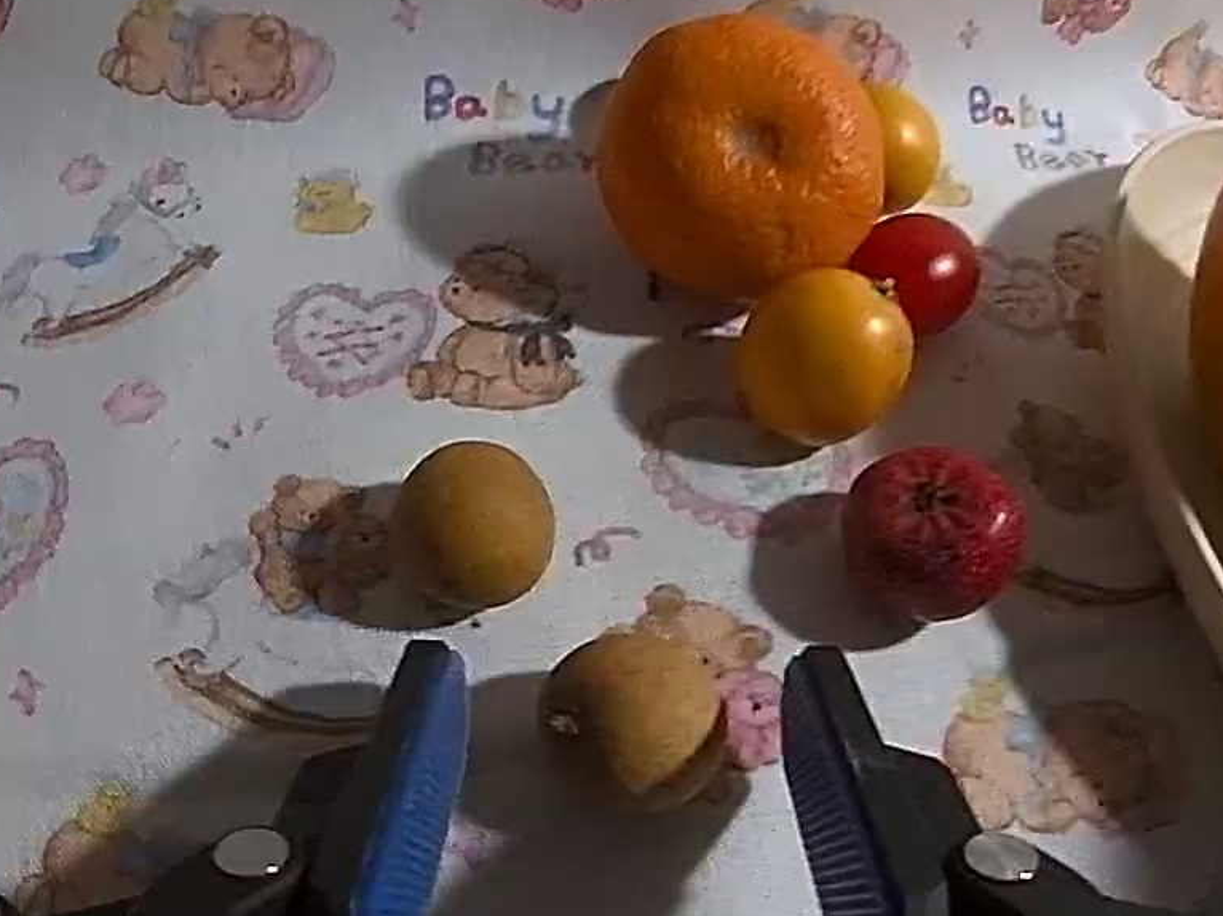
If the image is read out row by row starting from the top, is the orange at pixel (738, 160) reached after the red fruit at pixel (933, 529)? no
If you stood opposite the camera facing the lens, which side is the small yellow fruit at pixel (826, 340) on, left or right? left
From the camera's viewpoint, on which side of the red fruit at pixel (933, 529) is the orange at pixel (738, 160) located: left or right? left
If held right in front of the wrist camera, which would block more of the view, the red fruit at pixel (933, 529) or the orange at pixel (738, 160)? the orange
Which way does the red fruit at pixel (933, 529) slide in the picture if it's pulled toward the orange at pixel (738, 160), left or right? left
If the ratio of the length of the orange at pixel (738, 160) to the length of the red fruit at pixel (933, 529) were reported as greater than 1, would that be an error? no
